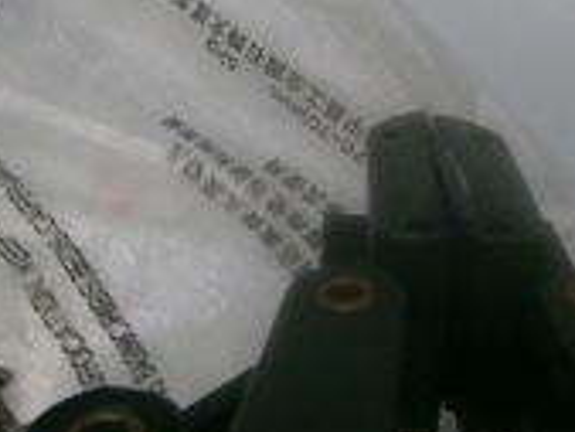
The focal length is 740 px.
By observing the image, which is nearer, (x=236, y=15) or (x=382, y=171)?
(x=382, y=171)

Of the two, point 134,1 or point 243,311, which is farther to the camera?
point 134,1

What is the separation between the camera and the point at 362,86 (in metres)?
0.133

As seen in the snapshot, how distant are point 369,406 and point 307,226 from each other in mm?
69

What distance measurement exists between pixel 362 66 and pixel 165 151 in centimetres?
3.9

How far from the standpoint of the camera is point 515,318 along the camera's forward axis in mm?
76

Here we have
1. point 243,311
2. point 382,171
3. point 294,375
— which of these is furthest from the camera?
point 243,311

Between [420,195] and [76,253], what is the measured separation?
6.3 cm

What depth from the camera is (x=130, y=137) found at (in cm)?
13.8

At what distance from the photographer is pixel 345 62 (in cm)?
13.4

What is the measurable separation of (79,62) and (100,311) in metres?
0.053

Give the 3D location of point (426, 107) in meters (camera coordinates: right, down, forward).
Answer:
(0.026, -0.020, 0.133)

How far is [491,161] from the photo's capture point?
0.301ft

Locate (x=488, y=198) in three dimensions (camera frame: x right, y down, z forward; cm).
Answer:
(2.3, -0.2, 8.3)

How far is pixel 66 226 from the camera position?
0.128m

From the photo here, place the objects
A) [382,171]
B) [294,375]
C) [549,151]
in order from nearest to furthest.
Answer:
[294,375] → [382,171] → [549,151]

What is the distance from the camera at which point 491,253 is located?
75 millimetres

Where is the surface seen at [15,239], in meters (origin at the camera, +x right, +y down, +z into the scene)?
(-0.044, 0.004, 0.128)

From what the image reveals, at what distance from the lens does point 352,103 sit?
5.20 inches

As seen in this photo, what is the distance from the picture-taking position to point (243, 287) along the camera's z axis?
4.75 inches

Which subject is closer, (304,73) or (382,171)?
(382,171)

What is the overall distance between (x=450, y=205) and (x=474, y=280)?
0.012 metres
